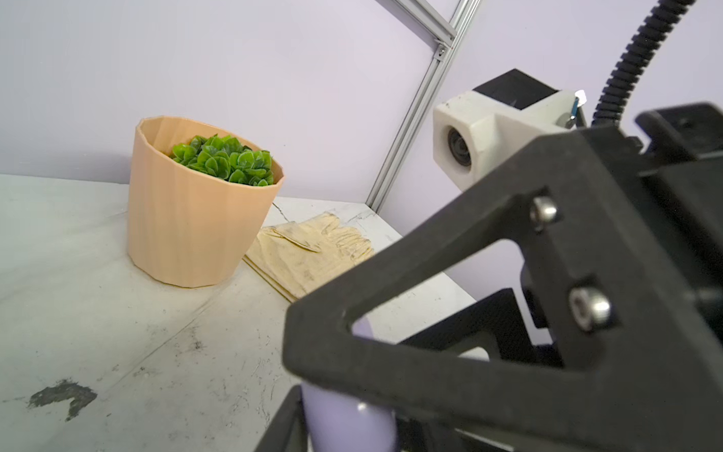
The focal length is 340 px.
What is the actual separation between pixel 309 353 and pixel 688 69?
69.7 cm

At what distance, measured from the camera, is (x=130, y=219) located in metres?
0.318

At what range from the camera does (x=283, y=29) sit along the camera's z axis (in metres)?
0.494

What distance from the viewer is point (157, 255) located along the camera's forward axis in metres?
0.316

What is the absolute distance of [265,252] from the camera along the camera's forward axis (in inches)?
17.41

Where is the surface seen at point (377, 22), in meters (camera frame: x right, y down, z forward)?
(0.027, -0.338, 0.595)

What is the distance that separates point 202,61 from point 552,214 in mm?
494

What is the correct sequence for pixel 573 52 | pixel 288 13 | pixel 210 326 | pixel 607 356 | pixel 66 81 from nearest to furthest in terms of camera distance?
pixel 607 356 < pixel 210 326 < pixel 66 81 < pixel 288 13 < pixel 573 52

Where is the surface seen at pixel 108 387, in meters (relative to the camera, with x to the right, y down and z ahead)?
(-0.172, 0.102, 0.241)

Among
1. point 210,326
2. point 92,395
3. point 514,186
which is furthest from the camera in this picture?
point 210,326

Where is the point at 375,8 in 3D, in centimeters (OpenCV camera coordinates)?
(2.3, -34.9, 57.5)

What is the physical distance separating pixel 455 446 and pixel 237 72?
0.519 metres

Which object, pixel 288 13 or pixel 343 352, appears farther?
pixel 288 13

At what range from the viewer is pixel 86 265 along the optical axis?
31.4 centimetres

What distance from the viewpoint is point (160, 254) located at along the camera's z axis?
1.032 feet

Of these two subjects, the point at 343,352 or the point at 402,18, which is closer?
the point at 343,352

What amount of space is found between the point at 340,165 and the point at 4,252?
0.530m

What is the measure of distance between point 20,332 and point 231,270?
0.161 m

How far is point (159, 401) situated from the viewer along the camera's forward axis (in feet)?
0.813

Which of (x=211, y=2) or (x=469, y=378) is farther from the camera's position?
(x=211, y=2)

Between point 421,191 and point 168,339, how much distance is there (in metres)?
0.605

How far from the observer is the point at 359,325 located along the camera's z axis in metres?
0.093

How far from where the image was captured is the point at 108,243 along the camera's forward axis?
13.66 inches
